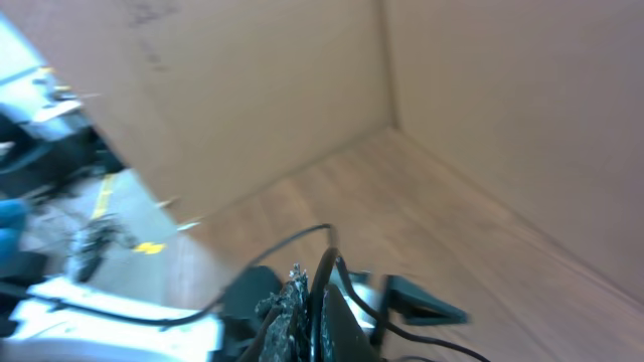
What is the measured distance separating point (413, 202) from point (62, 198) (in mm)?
3725

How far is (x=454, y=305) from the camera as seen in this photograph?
593mm

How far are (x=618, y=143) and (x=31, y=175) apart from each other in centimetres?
409.7

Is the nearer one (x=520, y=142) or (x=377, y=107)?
(x=520, y=142)

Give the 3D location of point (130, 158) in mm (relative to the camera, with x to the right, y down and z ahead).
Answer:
(-481, -52, 827)

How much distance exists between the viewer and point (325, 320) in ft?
0.234

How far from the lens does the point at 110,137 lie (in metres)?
0.783

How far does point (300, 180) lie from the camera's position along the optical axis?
1.005 m

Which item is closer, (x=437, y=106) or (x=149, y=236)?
(x=437, y=106)

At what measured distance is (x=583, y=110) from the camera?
18.15 inches

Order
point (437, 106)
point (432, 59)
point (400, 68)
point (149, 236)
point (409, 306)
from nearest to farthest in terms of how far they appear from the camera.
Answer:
point (409, 306), point (432, 59), point (437, 106), point (400, 68), point (149, 236)

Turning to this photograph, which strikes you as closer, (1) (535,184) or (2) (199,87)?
(1) (535,184)

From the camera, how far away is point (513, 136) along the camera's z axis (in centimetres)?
60.3

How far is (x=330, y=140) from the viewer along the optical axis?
1042 mm

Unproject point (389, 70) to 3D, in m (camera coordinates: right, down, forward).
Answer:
(0.201, -0.307, 0.928)

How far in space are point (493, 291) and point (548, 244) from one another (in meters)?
0.153

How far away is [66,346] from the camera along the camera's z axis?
0.929 feet

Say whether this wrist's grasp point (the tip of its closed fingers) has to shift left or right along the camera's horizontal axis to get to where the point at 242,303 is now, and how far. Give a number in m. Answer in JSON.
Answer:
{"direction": "left", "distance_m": 0.073}

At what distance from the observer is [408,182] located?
34.06 inches

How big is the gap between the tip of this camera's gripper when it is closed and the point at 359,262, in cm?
65.0

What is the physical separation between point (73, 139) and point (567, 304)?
3996 mm

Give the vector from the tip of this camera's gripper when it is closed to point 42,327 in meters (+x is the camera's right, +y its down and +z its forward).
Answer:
(-0.237, 0.093, 0.183)

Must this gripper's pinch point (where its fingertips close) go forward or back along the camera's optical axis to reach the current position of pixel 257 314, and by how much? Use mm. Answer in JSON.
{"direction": "forward", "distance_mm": 199}

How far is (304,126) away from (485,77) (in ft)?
1.698

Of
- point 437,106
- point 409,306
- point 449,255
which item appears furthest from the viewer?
point 437,106

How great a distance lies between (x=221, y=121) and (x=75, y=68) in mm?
326

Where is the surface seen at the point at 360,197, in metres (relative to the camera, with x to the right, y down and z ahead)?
(0.111, 0.050, 0.875)
